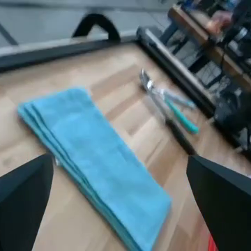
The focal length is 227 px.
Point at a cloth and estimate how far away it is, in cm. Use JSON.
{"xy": [95, 165], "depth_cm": 29.9}
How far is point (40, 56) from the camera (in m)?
0.36
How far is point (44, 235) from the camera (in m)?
0.22
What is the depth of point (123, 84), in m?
0.48
